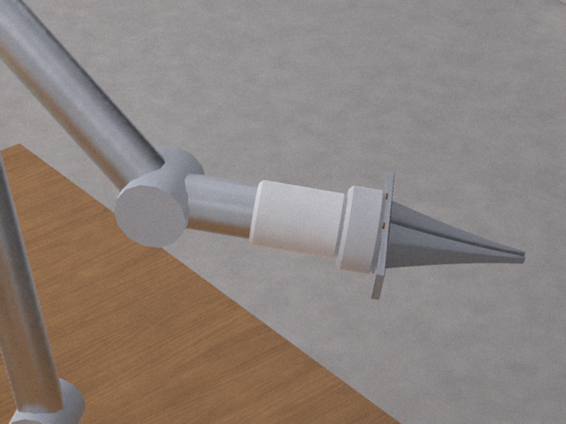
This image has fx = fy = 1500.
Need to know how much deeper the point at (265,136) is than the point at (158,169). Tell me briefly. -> 2.19 m behind.
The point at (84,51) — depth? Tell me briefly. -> Looks like 3.61 m.
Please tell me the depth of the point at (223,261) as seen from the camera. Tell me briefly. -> 2.87 m from the camera.
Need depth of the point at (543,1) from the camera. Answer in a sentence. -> I'd say 3.87 m.
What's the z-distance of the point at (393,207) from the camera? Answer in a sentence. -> It's about 1.11 m away.
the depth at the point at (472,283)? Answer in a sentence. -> It's about 2.82 m away.
